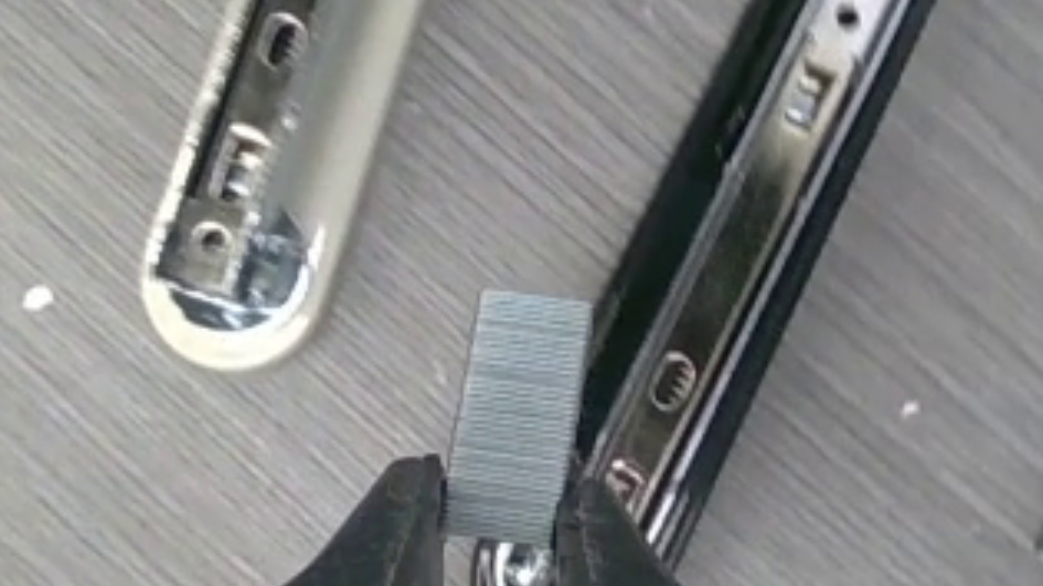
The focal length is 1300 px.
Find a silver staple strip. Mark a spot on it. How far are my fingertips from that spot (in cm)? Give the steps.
Where the fingertips would meet: pixel (497, 500), depth ~ 14.9 cm
Silver staple strip: pixel (511, 445), depth ~ 13.8 cm
Ahead = object depth - fingertip depth = 13.8 - 14.9 = -1.1 cm
Right of the fingertips ~ 0.2 cm
Down from the fingertips ~ -0.7 cm
Straight-line distance = sqrt(ahead**2 + right**2 + down**2) = sqrt((-1.1)**2 + 0.2**2 + (-0.7)**2) = 1.3 cm
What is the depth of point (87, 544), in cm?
25.7
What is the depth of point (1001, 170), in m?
0.251
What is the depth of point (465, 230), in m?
0.255
